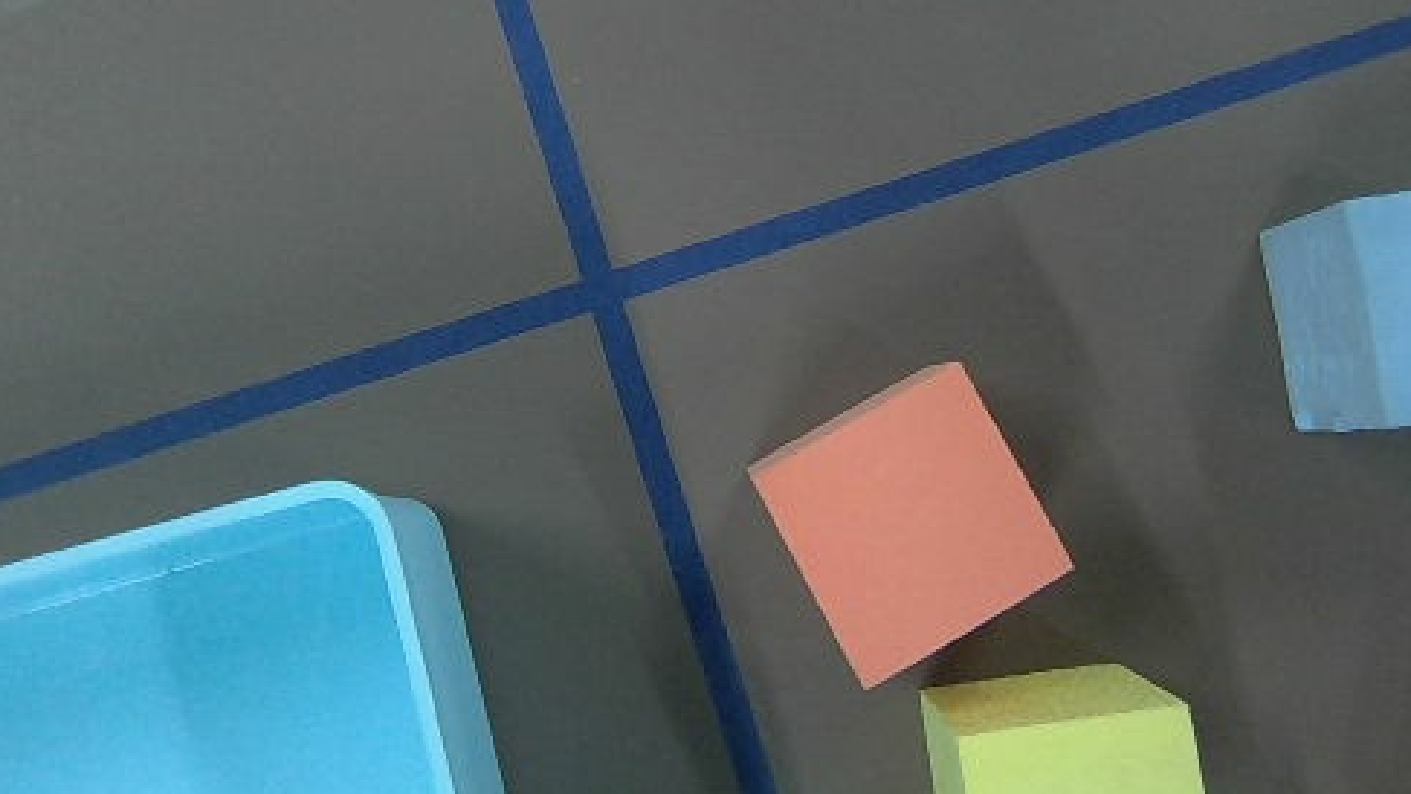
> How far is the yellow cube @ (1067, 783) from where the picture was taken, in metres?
About 0.332 metres.
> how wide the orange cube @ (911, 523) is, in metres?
Maybe 0.062 metres.
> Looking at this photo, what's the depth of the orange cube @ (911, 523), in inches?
That's 13.5 inches.
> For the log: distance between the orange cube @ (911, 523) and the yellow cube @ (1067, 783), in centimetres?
roughly 7.3 centimetres
